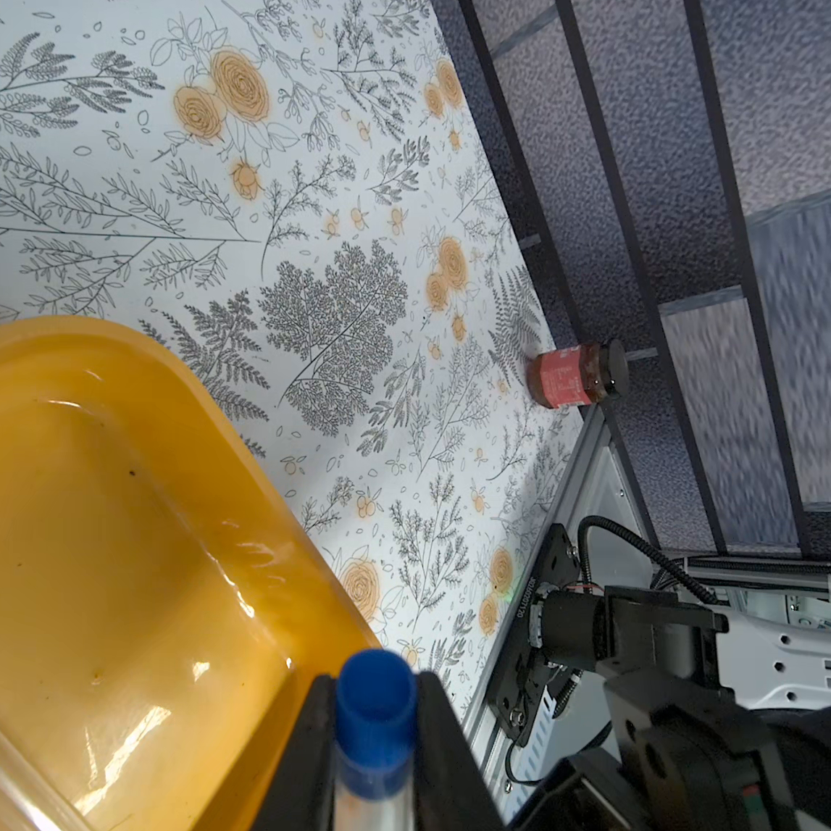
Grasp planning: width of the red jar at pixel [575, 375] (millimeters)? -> I'd say 53 mm.
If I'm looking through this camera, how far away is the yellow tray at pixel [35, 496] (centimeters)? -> 19.7 cm from the camera.
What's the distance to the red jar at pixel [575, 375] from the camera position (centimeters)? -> It's roughly 47.7 cm from the lens.
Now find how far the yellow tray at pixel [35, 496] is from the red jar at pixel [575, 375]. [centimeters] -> Best guess: 44.3 cm.
